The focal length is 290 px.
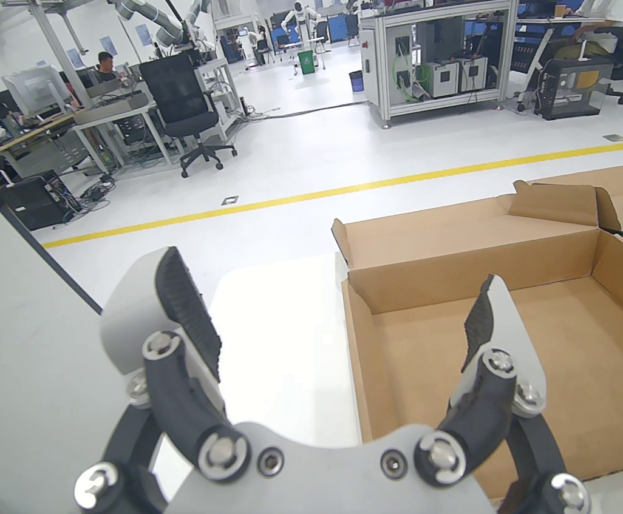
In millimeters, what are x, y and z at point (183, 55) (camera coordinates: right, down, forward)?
(-1195, -1879, 2717)

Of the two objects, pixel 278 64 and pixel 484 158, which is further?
pixel 278 64

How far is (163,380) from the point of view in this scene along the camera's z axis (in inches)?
2.82

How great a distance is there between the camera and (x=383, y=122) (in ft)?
9.66

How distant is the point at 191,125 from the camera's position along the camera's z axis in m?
2.82

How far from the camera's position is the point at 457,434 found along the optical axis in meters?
0.06

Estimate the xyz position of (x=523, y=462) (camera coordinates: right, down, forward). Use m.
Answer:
(0.055, 0.054, 0.068)

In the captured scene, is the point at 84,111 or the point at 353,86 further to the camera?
the point at 353,86

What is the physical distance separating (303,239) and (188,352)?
5.492 feet

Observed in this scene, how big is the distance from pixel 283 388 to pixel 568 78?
3320 millimetres

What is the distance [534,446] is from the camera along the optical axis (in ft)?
0.22

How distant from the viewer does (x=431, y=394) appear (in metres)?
0.27

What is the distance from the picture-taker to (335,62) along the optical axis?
5.35m

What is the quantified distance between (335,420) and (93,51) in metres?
5.28

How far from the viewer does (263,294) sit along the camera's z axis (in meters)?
0.46

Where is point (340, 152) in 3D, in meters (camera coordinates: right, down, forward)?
(0.264, -0.937, 2.585)

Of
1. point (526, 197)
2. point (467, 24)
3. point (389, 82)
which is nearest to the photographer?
point (526, 197)

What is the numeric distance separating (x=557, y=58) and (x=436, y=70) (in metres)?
1.08

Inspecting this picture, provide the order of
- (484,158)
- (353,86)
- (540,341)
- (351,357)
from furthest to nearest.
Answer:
(353,86) > (484,158) > (540,341) > (351,357)

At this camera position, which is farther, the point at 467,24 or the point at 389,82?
the point at 467,24

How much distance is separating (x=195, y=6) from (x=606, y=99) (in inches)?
185.60

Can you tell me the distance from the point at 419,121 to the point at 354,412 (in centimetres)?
302.5

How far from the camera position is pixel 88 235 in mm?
2468
